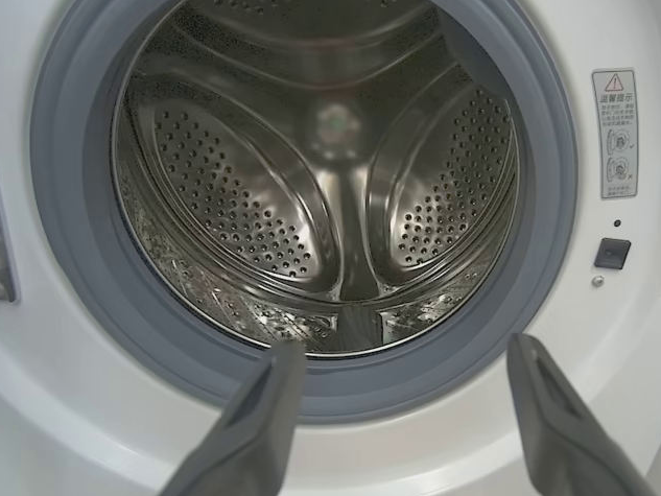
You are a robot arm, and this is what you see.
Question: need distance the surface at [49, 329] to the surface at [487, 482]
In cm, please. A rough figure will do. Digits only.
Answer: 34

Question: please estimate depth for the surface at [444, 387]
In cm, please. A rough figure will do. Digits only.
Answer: 37

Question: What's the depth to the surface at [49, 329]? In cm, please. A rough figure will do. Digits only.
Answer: 38

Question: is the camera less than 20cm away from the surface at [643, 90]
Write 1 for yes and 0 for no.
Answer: 0

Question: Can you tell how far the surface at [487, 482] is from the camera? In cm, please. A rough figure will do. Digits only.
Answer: 38

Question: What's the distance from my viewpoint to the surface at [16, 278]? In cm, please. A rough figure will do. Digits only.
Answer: 36

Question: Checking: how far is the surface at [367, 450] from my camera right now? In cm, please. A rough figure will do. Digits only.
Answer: 40

